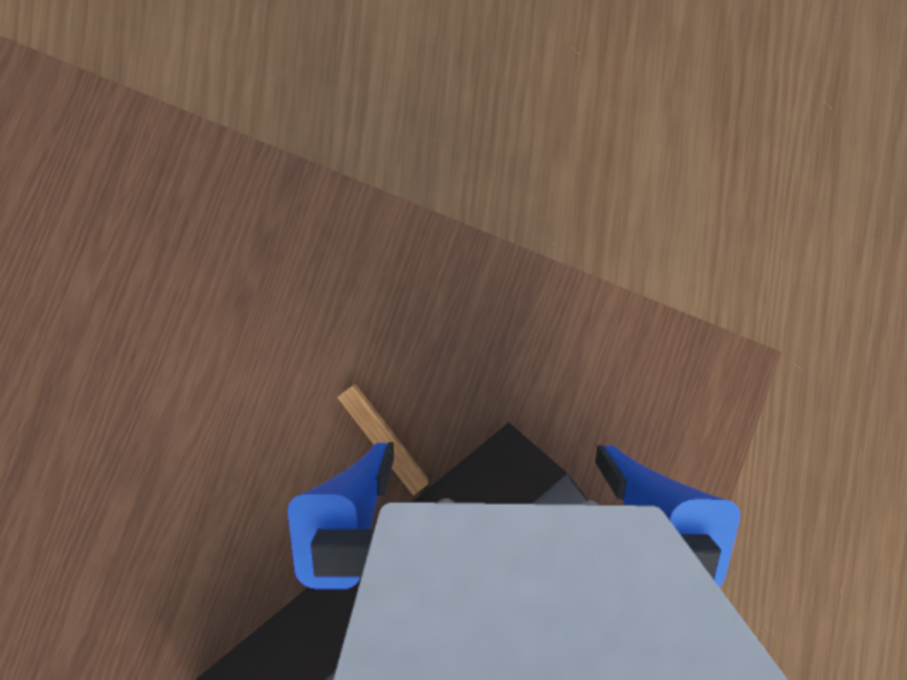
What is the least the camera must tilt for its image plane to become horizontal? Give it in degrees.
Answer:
7
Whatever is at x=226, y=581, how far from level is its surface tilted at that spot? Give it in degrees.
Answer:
0
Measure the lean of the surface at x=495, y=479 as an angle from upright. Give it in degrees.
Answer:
0
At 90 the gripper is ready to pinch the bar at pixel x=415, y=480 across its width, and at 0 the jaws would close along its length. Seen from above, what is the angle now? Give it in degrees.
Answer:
53
